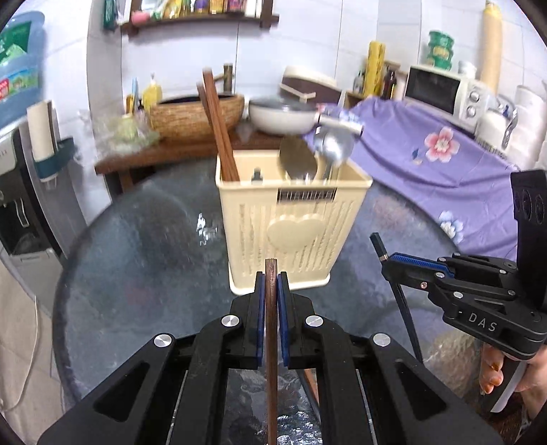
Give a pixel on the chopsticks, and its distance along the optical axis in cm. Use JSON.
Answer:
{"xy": [217, 127], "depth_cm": 18.7}

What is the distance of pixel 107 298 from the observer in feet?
0.731

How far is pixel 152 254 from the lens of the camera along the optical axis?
298 mm

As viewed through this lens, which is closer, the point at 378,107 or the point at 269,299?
the point at 269,299

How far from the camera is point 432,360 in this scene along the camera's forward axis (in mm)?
185

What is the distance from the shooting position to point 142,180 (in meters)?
0.721

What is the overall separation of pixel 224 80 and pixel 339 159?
91.1cm

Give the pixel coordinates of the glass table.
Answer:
[135,277]

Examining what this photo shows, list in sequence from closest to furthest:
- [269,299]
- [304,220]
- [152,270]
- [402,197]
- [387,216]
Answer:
[269,299] → [304,220] → [152,270] → [387,216] → [402,197]

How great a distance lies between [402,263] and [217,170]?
17.1 centimetres

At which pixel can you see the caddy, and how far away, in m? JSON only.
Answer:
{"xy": [292, 220], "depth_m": 0.197}

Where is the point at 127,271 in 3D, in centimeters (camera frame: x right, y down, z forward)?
(-21.4, 7.1, 26.5)

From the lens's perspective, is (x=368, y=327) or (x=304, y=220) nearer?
(x=304, y=220)

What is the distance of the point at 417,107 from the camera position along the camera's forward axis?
2.558 feet

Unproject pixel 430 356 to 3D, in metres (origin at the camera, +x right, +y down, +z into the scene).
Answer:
(0.205, 0.173, 0.190)

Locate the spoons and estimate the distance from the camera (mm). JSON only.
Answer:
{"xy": [299, 159], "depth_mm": 226}

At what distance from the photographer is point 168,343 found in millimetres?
64

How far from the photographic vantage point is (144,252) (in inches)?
11.75

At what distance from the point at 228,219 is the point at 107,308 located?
0.704 ft

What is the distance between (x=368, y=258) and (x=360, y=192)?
175 mm

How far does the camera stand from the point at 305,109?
73.0 centimetres
